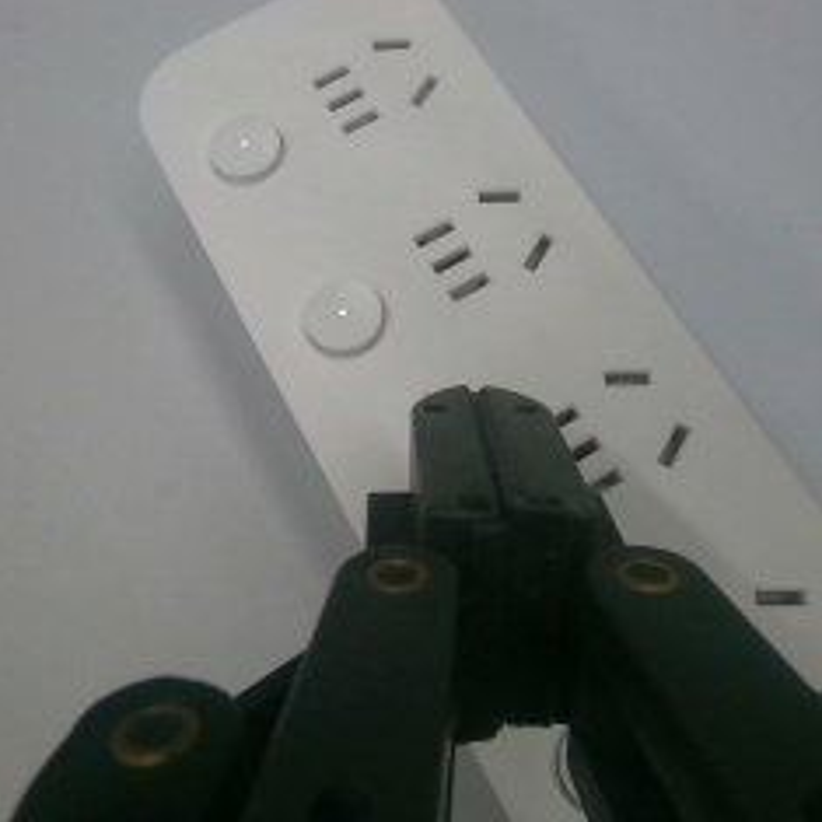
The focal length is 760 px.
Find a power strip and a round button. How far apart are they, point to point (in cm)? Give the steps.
Power strip: pixel (491, 260), depth ~ 13.5 cm
Round button: pixel (344, 313), depth ~ 13.3 cm
Difference across the image ~ 2.8 cm
Depth difference = 13.5 - 13.3 = 0.2 cm
Straight-line distance = sqrt(difference across the image**2 + depth difference**2) = sqrt(2.8**2 + 0.2**2) = 2.8 cm
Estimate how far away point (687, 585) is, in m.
0.07
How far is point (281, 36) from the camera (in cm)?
15.4
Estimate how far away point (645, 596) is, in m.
0.07
